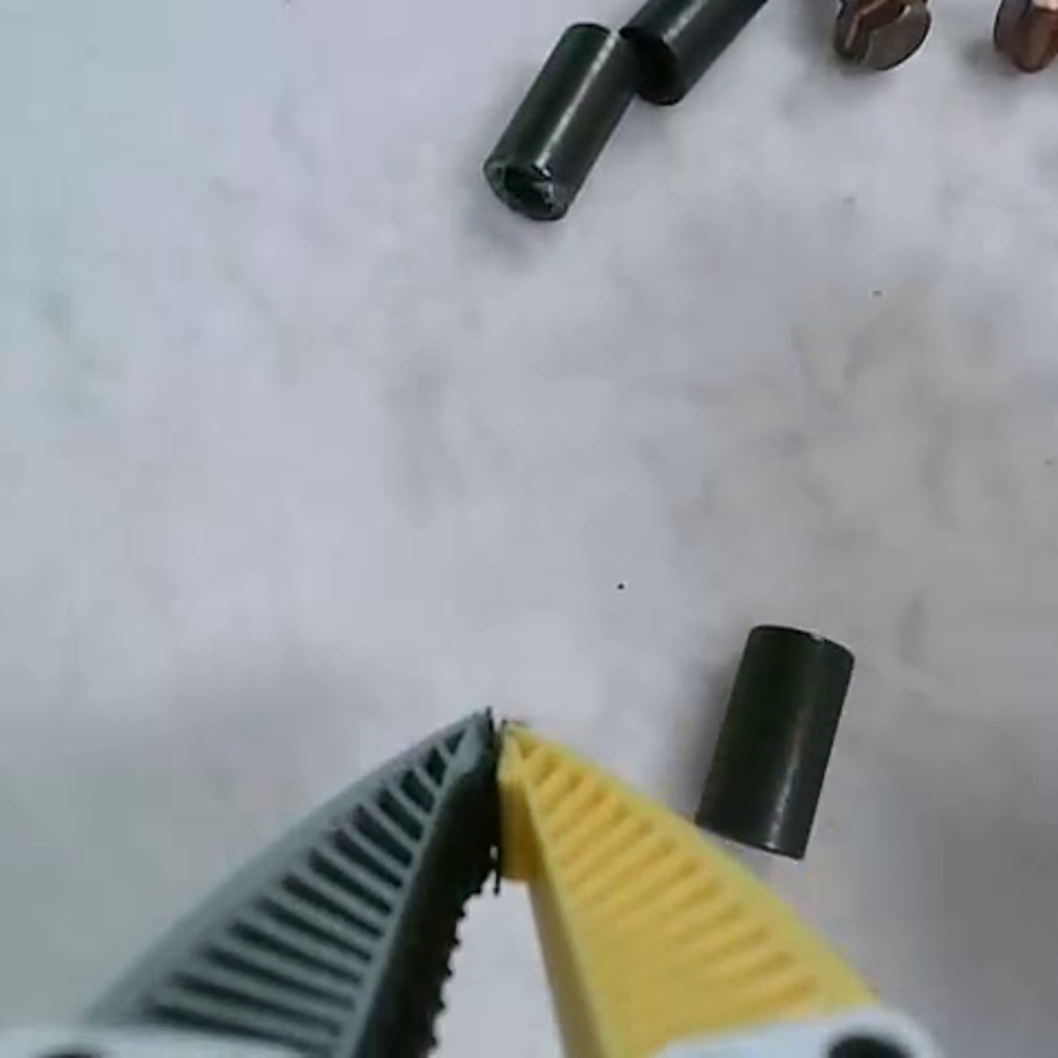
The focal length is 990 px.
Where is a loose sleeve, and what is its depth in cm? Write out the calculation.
Location: (779, 739)
Edges: (747, 845), (806, 630)
Size in the image = sqrt((806 - 747)^2 + (845 - 630)^2) = 223 px
Actual size: about 3.4 cm
Depth = focal length * actual size / size in the image = 990 * 3.4 / 223 = 15.1 cm
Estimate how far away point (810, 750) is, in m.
0.154
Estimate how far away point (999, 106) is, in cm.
20.0
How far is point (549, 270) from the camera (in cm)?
18.9
